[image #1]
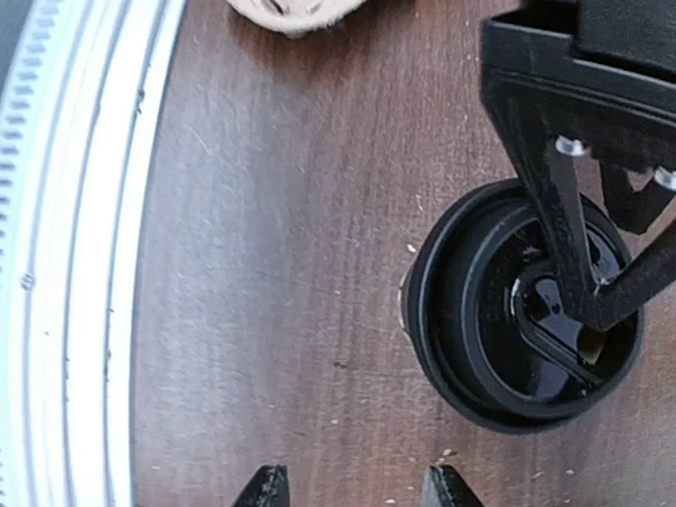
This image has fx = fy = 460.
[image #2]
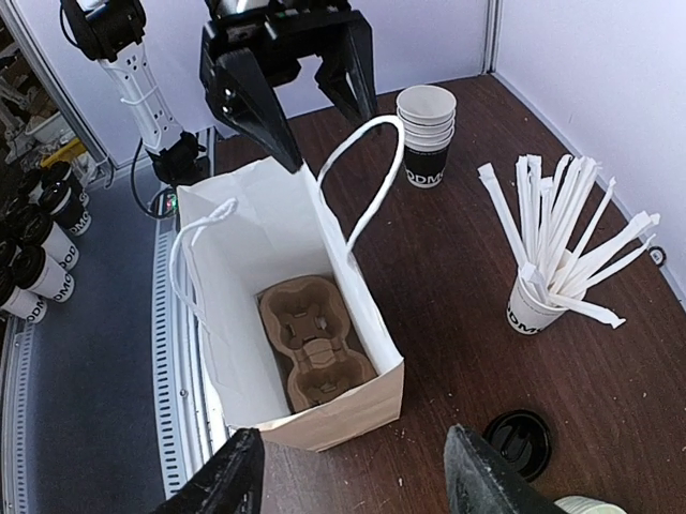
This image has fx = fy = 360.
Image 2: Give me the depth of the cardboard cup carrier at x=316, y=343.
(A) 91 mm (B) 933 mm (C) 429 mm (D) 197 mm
(C)
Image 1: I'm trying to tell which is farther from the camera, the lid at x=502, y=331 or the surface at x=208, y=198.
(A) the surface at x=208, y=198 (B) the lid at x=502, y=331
(A)
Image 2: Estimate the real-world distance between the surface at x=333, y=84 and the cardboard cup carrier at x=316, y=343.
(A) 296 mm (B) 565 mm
(A)
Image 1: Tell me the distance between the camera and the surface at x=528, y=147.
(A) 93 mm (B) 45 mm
(A)
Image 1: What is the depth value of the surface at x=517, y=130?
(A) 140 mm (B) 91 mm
(B)
